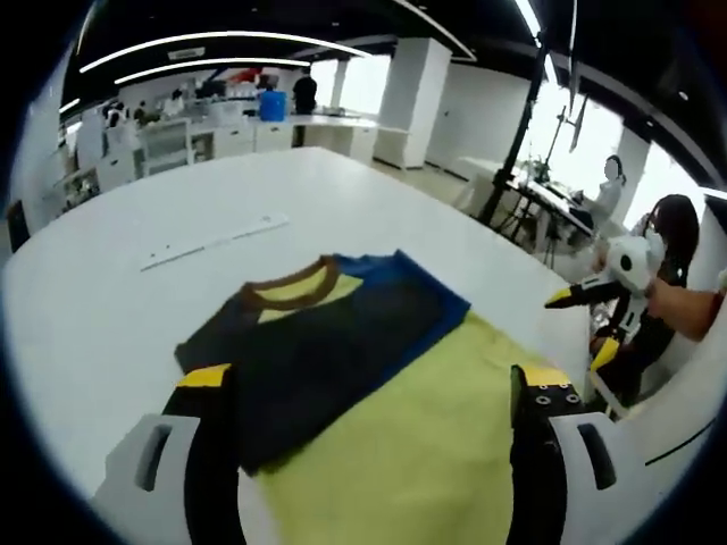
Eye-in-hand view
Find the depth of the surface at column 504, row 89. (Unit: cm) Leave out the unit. 295.1
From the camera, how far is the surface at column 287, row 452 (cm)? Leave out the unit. 14.5
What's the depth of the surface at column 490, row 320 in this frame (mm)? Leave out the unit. 316
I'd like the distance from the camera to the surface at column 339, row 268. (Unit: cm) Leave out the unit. 33.9
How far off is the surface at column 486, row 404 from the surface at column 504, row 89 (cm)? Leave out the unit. 488.8
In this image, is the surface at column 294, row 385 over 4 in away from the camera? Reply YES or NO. YES
